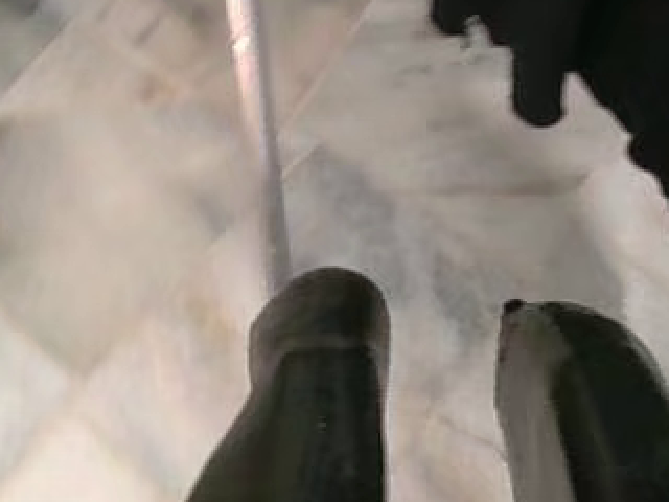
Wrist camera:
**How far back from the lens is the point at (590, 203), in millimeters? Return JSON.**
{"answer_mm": 830}

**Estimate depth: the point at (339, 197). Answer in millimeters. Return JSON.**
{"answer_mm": 860}

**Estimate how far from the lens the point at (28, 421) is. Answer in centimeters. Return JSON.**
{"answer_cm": 79.2}

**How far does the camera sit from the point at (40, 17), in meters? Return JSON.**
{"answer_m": 1.002}

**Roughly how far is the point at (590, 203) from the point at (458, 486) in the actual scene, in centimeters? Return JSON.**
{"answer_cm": 30.8}

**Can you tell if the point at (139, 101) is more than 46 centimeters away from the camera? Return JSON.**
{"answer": true}

